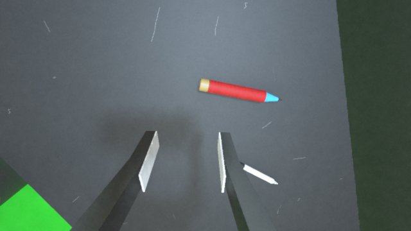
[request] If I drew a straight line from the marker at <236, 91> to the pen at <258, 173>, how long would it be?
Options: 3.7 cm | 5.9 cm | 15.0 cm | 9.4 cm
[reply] 15.0 cm
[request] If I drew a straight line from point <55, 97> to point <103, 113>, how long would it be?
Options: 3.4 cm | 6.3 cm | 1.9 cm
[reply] 6.3 cm
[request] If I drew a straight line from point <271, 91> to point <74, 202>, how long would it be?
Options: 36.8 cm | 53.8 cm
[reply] 36.8 cm
